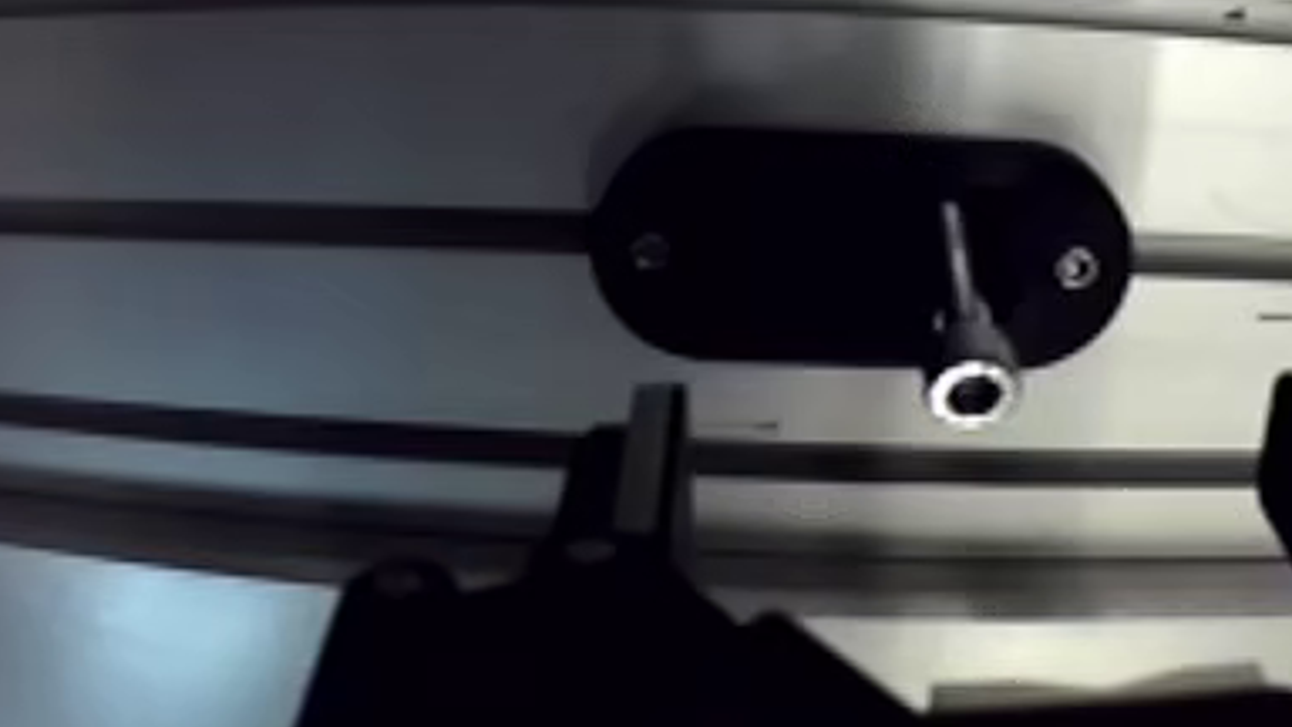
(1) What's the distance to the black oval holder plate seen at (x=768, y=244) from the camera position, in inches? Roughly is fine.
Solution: 9 in
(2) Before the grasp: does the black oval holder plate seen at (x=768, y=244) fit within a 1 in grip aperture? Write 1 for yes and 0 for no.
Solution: 0
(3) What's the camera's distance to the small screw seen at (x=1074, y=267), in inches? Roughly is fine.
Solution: 10 in
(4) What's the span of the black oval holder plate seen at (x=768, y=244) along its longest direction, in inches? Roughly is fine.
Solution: 4 in
